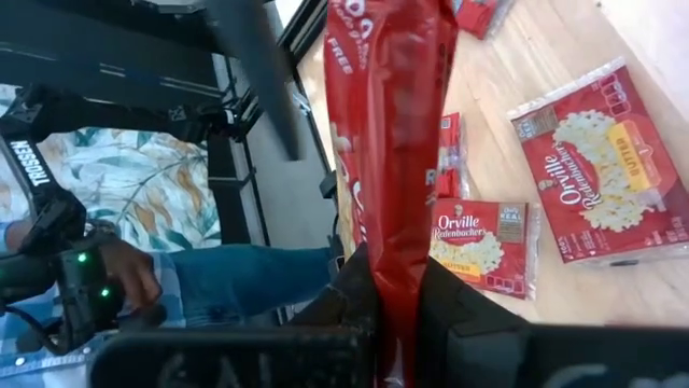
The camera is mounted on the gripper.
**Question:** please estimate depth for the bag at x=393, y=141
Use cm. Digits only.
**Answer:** 6.7

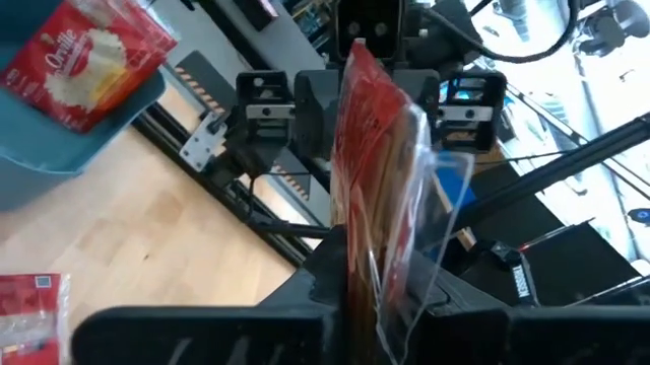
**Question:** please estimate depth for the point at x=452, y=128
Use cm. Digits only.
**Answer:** 23.7

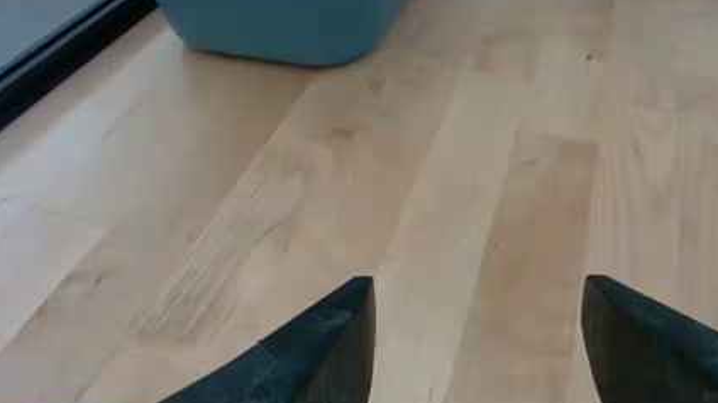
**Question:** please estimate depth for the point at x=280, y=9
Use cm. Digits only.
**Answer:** 34.7

